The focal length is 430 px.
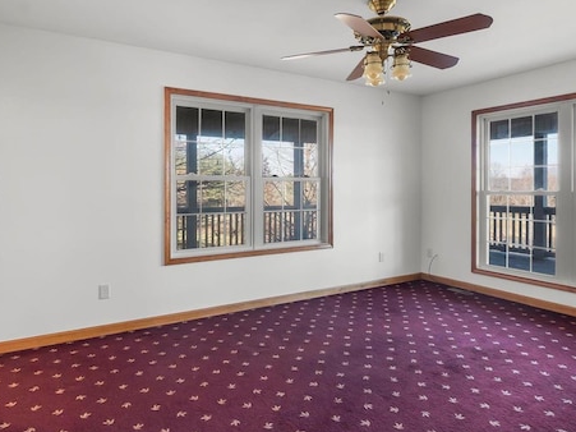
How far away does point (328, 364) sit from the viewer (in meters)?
3.20

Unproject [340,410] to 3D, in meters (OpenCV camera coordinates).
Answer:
(0.31, 1.14, 2.55)

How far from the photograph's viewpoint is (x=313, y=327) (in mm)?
4048

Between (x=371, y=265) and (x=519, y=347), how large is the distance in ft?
7.48

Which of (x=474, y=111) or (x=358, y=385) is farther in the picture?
(x=474, y=111)

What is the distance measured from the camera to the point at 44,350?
11.4ft

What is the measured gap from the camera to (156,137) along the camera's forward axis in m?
4.07

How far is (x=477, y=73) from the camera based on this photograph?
15.7ft

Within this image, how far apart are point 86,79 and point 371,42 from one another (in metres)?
2.50

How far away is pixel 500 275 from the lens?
16.8 ft

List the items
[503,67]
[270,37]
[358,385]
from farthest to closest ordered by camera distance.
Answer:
[503,67], [270,37], [358,385]

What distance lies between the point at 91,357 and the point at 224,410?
1410 mm

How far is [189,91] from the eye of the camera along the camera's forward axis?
13.8ft

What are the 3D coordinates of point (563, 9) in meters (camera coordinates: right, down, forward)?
(2.03, -1.52, 3.06)

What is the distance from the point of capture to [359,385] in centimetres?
287

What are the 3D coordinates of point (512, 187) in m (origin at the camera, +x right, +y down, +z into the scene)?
(2.72, -0.35, 5.13)

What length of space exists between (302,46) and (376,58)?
1.34 metres

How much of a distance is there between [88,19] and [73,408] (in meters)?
2.78

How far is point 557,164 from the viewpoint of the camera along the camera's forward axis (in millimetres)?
4641

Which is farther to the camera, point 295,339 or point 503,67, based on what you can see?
point 503,67

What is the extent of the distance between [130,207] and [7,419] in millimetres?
1943

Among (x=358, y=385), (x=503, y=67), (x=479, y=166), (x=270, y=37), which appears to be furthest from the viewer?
(x=479, y=166)
